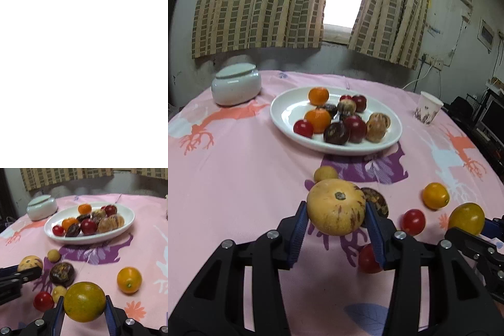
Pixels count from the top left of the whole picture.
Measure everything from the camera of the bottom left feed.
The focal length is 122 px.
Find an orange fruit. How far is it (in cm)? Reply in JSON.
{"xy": [128, 280], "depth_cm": 15.4}
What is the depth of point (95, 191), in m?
0.94
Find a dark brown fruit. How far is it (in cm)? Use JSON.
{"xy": [61, 274], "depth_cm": 19.2}
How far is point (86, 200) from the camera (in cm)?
50.4
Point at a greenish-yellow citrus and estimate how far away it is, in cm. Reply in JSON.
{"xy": [84, 301], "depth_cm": 9.6}
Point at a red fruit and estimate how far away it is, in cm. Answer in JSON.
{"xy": [44, 301], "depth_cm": 16.7}
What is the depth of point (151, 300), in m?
0.16
